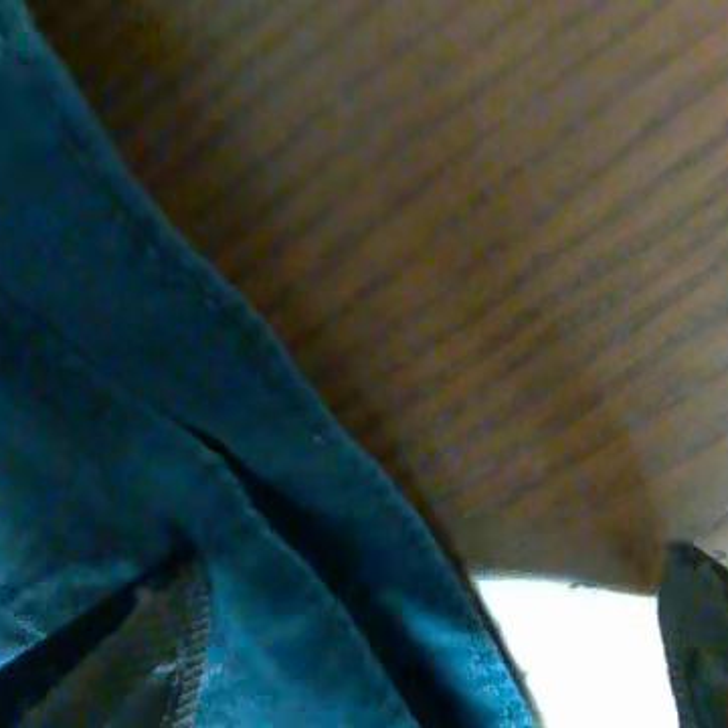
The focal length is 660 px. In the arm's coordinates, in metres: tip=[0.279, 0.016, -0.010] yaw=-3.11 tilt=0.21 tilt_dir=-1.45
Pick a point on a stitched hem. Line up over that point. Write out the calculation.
Stitched hem: at (253, 504)
Spot straight below the gripper: (427, 601)
Gap right in the image ≈ -0.024 m
Gap up in the image ≈ 0.016 m
Image right, in the arm's axes = (cos(yaw), sin(yaw)) = (cos(-3.11), sin(-3.11)) = (-1.000, -0.032)
Image up, in the arm's axes = (-sin(yaw), cos(yaw)) = (0.032, -1.000)
Move = gap right × image right + gap up × image up = -0.024 × (-1.000, -0.032) + 0.016 × (0.032, -1.000) = (0.025, -0.015) m
Goal = tip + move = (0.279, 0.016) + (0.025, -0.015) = (0.304, 0.001) m
Length of the move = √(0.025² + (-0.015)²) = 0.029 m
Lined up already (within 0.02 m)? 0.029 ≥ 0.02, so no
